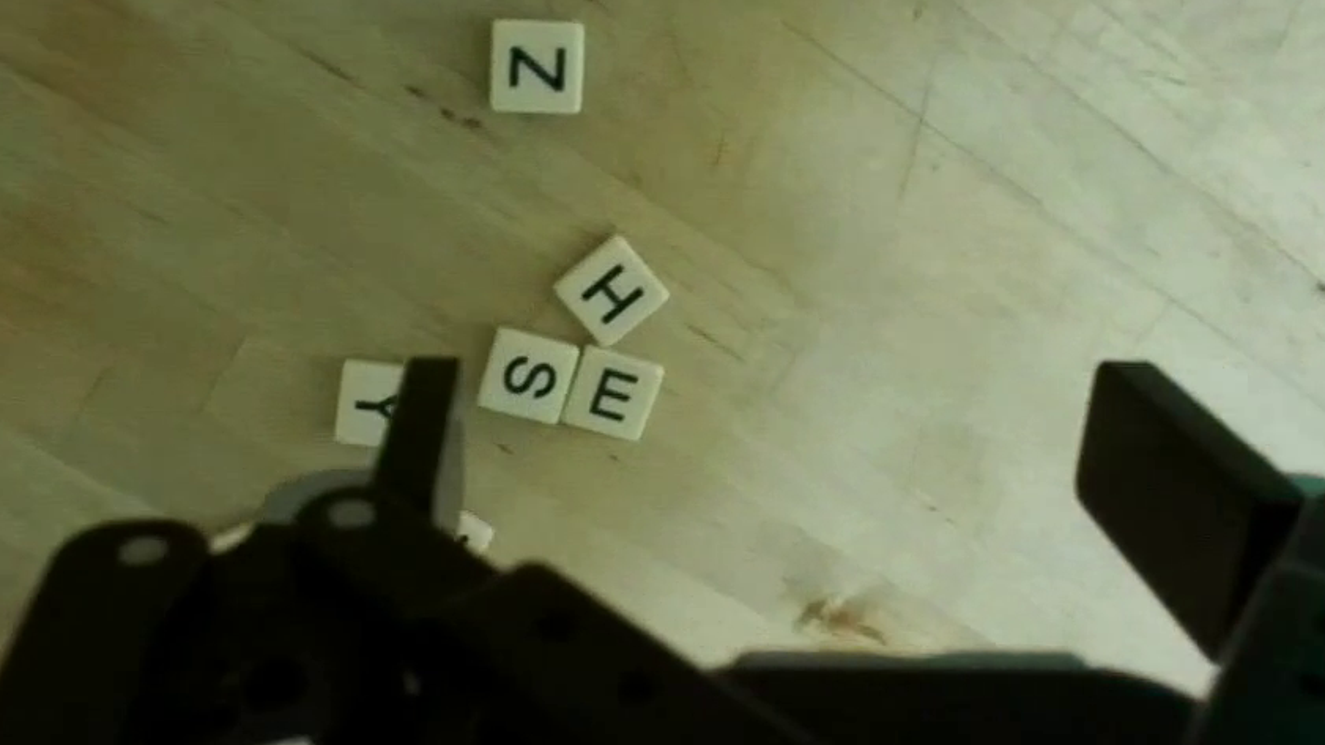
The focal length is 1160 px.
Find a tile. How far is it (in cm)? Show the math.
Pixel: (608, 290)
Opposite edges: (579, 319), (645, 263)
Size in the image = √((645 − 579)² + (319 − 263)²) = 87 px
Real size ≈ 1.9 cm
Distance from the camera = focal length × real size / size in the image = 1160 × 1.9 / 87 = 25.3 cm
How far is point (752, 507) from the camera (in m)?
0.273
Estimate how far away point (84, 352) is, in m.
0.246
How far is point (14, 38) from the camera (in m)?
0.229
